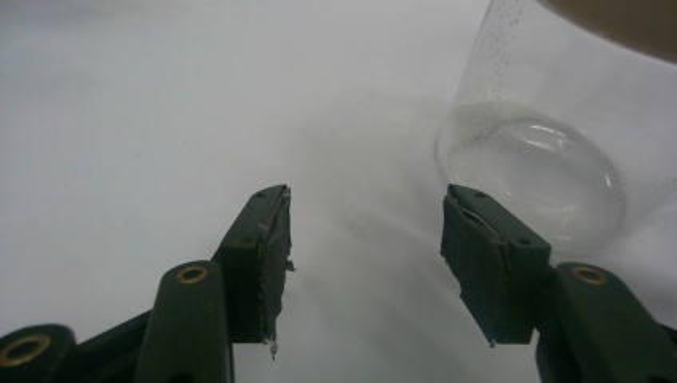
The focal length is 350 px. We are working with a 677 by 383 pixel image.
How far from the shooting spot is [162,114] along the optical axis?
0.535 feet

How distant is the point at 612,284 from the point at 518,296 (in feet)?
0.051

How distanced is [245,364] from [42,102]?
6.32 inches

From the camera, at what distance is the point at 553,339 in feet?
0.206

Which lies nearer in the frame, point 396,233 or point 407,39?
point 396,233

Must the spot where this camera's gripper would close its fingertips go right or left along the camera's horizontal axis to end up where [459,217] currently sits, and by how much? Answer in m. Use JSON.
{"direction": "right", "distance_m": 0.021}

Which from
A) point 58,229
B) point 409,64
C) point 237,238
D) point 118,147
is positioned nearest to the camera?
point 237,238

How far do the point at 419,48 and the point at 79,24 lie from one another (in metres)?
0.201

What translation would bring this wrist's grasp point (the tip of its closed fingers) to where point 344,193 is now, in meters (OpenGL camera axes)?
(-0.006, 0.008, -0.028)

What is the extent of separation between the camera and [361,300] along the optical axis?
0.379 ft

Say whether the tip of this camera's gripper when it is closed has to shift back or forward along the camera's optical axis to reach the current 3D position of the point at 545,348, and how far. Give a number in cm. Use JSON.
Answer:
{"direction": "back", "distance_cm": 4.7}

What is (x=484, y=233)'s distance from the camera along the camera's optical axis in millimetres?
75

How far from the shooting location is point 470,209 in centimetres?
8.4

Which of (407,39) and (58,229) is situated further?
(407,39)

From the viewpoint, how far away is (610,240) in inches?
5.15

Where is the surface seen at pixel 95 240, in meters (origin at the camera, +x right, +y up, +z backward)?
(-0.089, -0.018, -0.126)

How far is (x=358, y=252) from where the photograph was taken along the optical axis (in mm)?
126

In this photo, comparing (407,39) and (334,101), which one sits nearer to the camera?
(334,101)

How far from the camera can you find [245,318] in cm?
7.0

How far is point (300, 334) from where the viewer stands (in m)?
0.109

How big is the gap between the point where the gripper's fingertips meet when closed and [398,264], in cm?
2.4

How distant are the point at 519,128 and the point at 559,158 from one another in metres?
0.022

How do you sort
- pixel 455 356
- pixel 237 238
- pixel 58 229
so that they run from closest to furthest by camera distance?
1. pixel 237 238
2. pixel 455 356
3. pixel 58 229

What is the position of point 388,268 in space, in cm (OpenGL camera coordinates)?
(1.8, -2.7, -12.2)

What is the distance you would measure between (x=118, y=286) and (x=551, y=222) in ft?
0.525

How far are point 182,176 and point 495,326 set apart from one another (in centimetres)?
12.5

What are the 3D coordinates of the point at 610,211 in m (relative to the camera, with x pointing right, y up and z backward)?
(0.110, -0.008, -0.139)
